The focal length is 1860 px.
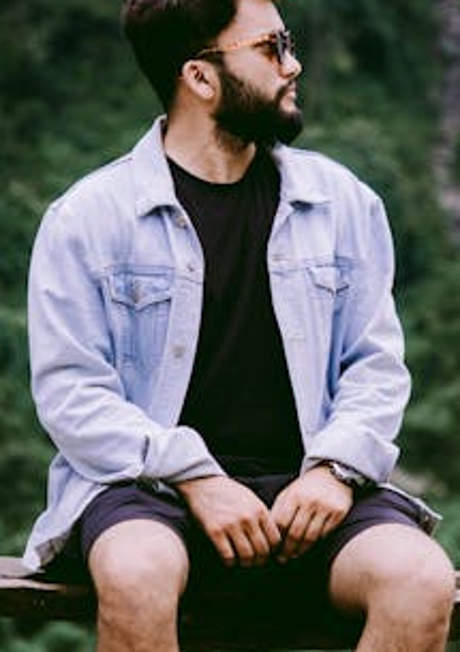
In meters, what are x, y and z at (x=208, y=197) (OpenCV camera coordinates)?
(-0.04, -0.22, 3.23)

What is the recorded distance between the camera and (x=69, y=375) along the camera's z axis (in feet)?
9.95

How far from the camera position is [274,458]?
313cm

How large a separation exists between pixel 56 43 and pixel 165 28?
15.2 metres

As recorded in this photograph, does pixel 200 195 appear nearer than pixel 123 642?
No

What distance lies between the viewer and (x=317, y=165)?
3311mm

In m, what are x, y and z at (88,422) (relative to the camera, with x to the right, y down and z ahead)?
(-0.23, 0.15, 2.98)

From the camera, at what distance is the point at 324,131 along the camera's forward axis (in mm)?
17022

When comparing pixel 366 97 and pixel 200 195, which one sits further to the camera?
pixel 366 97

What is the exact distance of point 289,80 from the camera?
3245 mm

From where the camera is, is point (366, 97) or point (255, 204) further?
point (366, 97)

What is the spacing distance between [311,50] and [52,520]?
1600 cm

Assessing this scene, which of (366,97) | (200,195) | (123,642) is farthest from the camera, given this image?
(366,97)

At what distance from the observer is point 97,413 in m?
2.98

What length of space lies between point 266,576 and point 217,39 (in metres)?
0.94

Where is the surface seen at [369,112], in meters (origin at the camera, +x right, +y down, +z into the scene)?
(1.44, -2.21, 19.30)

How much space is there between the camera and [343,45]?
19.3 meters

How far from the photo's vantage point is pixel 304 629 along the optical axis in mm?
3031

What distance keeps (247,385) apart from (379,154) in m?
14.0

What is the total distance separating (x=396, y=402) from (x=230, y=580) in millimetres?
428

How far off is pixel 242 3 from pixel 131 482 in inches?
34.4

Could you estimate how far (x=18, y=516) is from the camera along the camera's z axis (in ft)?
46.3

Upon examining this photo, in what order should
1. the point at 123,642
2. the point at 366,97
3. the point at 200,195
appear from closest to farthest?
1. the point at 123,642
2. the point at 200,195
3. the point at 366,97
